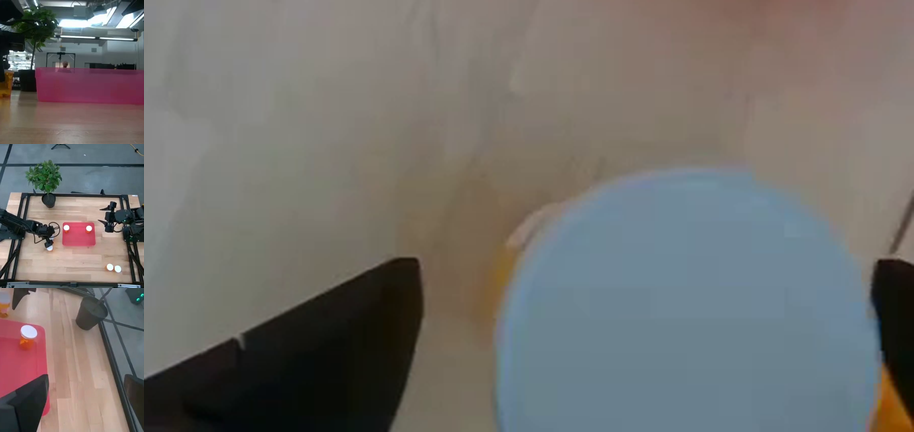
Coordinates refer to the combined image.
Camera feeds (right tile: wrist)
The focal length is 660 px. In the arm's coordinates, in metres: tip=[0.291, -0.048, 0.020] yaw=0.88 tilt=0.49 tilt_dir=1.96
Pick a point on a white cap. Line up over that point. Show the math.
White cap: at (690, 347)
Going straight down, the gripper lands at: (623, 285)
Offset right in the picture ≈ -0.007 m, ignoring height (the point only appears right of the landing spot because of the viewpoint)
Offset up in the picture ≈ -0.002 m
Picture right, in the arm's axes = (cos(yaw), sin(yaw)) = (cos(0.88), sin(0.88)) = (0.637, 0.771)
Picture up, in the arm's axes = (-sin(yaw), cos(yaw)) = (-0.771, 0.637)
Move = offset right * picture right + offset up * picture up = -0.007 * (0.637, 0.771) + (-0.002) * (-0.771, 0.637) = (-0.003, -0.007) m
Target = tip + move = (0.291, -0.048) + (-0.003, -0.007) = (0.288, -0.055) m
Length of the move = sqrt((-0.003)^2 + (-0.007)^2) = 0.008 m
Lined up already (within 0.02 m)? 0.008 < 0.02, so yes
